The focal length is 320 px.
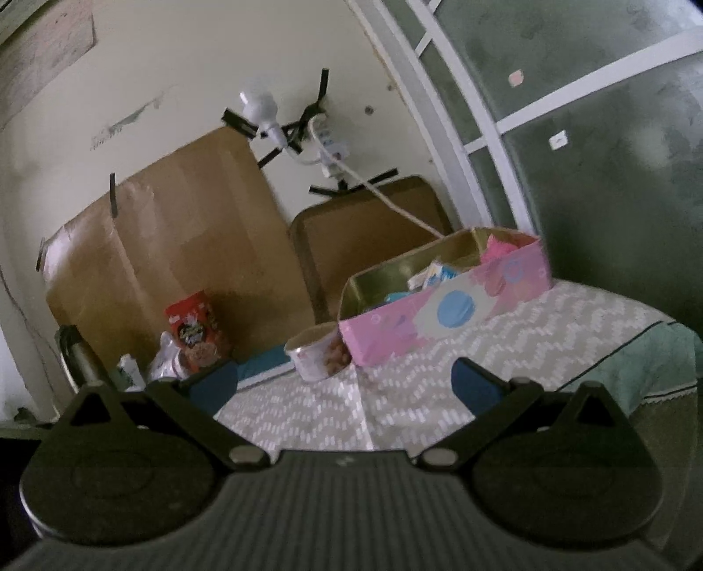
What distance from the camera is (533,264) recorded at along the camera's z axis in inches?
14.51

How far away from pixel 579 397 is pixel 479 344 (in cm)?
28.8

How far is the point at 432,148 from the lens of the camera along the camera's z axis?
0.743 m

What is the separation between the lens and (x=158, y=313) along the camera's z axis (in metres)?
0.729

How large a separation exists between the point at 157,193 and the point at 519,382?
835 millimetres

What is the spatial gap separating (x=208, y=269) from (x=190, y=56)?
1.964 feet

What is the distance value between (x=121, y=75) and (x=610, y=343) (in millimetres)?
1178

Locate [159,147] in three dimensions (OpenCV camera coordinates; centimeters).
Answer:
(-47.2, -34.5, 67.7)

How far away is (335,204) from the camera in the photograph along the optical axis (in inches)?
28.93

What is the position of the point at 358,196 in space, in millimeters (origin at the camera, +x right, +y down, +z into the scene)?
(30, -201, 734)

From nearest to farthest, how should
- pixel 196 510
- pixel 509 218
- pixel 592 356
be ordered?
pixel 196 510 → pixel 592 356 → pixel 509 218

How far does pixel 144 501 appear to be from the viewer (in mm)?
37

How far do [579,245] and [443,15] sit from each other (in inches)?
18.75

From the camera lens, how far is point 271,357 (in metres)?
0.649

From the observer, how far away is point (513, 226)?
646 mm

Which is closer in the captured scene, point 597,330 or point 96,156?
point 597,330

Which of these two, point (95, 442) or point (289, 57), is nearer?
point (95, 442)

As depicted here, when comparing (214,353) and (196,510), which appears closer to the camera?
(196,510)

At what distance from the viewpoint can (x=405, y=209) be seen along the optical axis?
735 mm

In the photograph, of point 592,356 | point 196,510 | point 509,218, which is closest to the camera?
point 196,510

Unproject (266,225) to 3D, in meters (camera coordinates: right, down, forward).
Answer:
(-0.183, -0.135, 0.734)

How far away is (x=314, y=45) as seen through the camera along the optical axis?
0.694 m

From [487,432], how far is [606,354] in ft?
0.846
